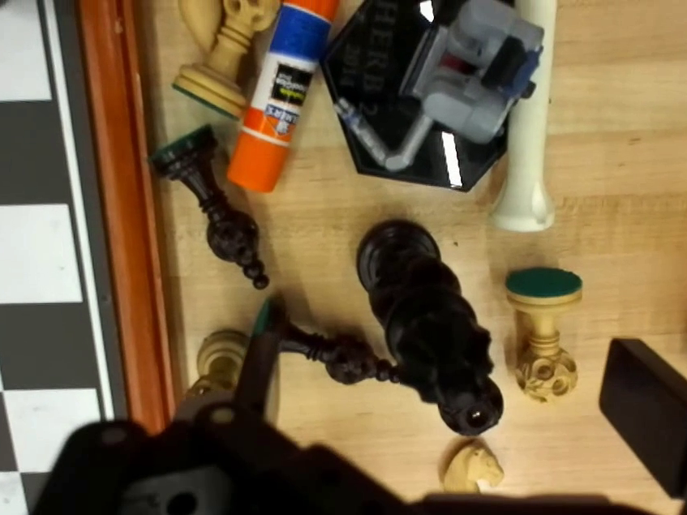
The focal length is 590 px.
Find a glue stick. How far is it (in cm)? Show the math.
Pixel: (260, 160)
Endpoints: (257, 83), (304, 98)
Size in the image = sqrt((304 - 257)**2 + (98 - 83)**2) = 49 px
Real size ~ 1.8 cm
Depth = focal length * real size / size in the image = 590 * 1.8 / 49 = 21.7 cm
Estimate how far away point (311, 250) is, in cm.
25.7
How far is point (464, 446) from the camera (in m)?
0.285
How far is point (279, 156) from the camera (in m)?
0.230
